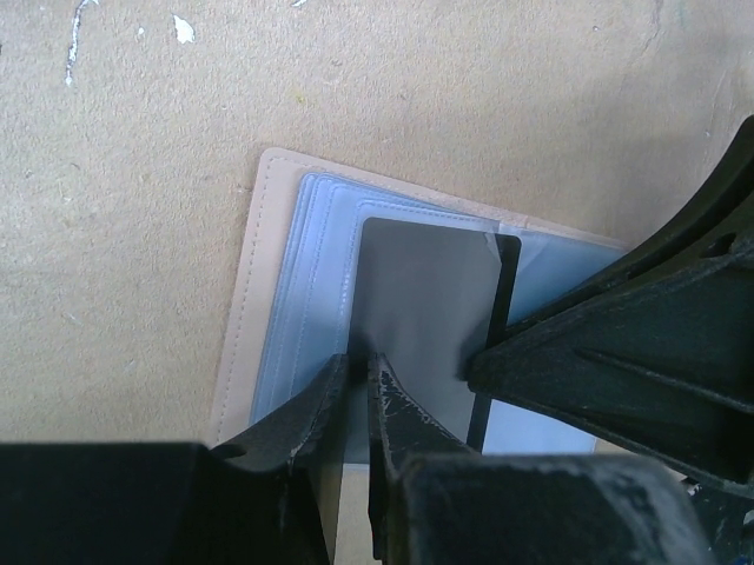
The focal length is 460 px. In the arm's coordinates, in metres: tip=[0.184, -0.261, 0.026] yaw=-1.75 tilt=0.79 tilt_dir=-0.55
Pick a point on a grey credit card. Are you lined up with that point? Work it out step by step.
Grey credit card: pixel (425, 294)
Spot straight below the gripper: (344, 352)
Error right in the image ≈ 0.028 m
Error up in the image ≈ 0.020 m
Image right, in the arm's axes = (cos(yaw), sin(yaw)) = (cos(-1.75), sin(-1.75)) = (-0.178, -0.984)
Image up, in the arm's axes = (-sin(yaw), cos(yaw)) = (0.984, -0.178)
Move = error right · image right + error up · image up = 0.028 · (-0.178, -0.984) + 0.020 · (0.984, -0.178) = (0.015, -0.031) m
Goal = tip + move = (0.184, -0.261) + (0.015, -0.031) = (0.199, -0.292) m
Distance to move = √(0.015² + (-0.031)²) = 0.034 m
Lined up (within 0.02 m)? 0.034 ≥ 0.02, so no
